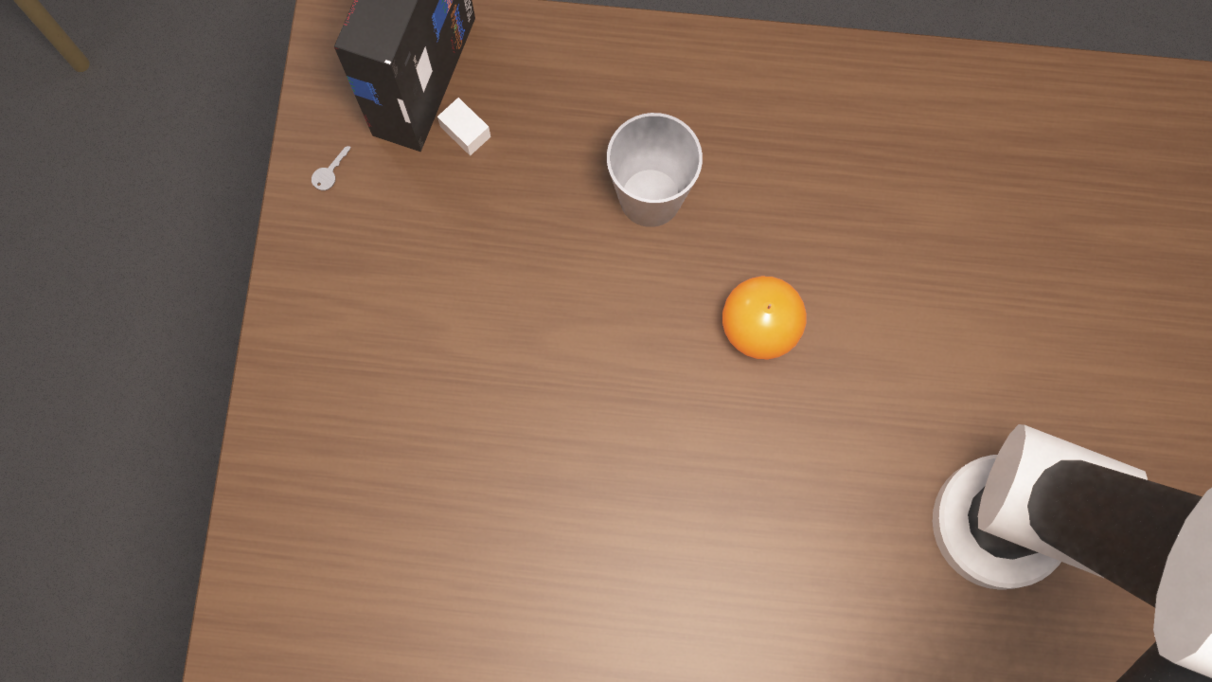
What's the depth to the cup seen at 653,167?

Approximately 1.40 meters.

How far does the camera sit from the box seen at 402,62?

Approximately 1.24 meters.

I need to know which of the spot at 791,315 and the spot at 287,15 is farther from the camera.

The spot at 287,15.

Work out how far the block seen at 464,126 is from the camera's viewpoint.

Approximately 1.39 meters.

